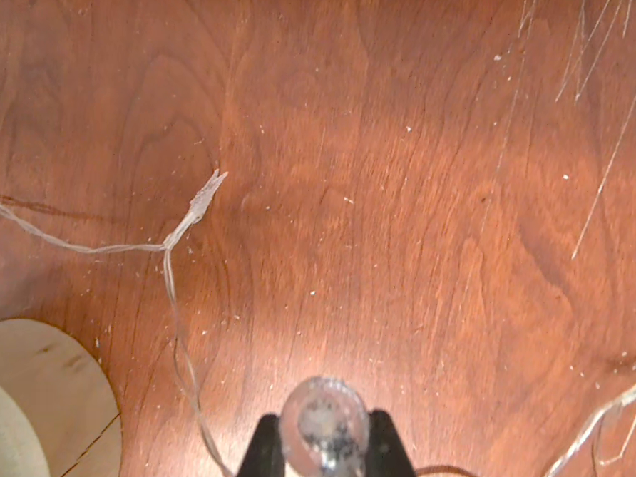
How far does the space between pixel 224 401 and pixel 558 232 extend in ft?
0.535

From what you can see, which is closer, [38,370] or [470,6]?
[470,6]

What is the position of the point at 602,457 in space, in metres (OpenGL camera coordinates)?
(0.117, -0.082, -0.208)

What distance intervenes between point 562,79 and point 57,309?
25.2cm

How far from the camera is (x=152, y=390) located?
0.786ft

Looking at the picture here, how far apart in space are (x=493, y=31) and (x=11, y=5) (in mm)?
228

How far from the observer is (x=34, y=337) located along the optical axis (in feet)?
0.769

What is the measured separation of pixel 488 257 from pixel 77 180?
0.632 ft

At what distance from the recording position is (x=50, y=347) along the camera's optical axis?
232 mm

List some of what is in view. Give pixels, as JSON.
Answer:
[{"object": "string light", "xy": [323, 438]}]

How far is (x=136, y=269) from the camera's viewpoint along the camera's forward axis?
0.233m

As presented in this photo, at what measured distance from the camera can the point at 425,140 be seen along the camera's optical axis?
0.203 m

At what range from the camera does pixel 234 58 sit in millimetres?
212

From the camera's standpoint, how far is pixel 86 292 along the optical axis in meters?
0.239

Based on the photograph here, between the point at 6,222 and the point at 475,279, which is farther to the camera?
the point at 6,222

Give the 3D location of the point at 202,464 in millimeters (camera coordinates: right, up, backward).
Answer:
(-53, -95, -240)

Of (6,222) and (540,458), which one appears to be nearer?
(540,458)

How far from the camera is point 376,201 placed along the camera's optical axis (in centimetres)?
21.0
